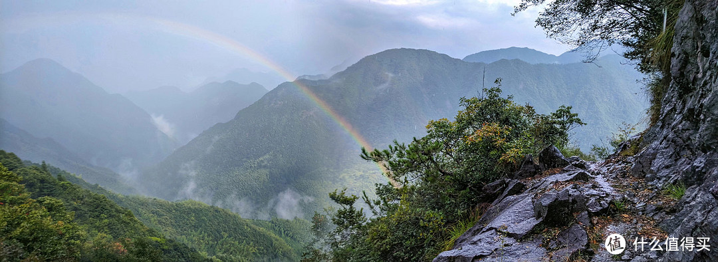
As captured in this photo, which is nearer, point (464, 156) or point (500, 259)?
point (500, 259)

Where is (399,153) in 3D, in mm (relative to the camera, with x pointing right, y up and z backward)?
(1042, -577, -7473)

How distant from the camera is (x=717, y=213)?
2537 mm

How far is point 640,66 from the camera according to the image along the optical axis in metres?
7.80

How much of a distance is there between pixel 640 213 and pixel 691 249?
1584 mm

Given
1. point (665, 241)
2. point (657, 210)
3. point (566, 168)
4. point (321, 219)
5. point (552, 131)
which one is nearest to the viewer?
point (665, 241)

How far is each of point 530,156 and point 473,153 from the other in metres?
1.33

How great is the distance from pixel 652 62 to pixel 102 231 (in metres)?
73.2

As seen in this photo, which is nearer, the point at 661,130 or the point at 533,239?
the point at 533,239

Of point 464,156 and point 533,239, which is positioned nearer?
point 533,239

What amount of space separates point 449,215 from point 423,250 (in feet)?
3.49

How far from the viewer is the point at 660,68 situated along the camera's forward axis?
638 cm

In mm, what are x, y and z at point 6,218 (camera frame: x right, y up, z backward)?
(-33305, -8271, -27297)

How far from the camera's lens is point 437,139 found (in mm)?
8164

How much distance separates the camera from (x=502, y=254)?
4066mm

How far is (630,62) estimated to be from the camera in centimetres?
895

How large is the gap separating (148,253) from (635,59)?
56774mm

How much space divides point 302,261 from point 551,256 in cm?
1484

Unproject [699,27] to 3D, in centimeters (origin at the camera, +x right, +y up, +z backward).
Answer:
(527, 160, -446)

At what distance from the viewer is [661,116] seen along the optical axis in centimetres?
542

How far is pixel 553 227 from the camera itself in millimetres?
4211

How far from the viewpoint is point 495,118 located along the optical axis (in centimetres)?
966

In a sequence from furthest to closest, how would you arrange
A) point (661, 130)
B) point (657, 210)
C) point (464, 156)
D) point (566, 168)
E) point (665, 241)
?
point (464, 156)
point (566, 168)
point (661, 130)
point (657, 210)
point (665, 241)
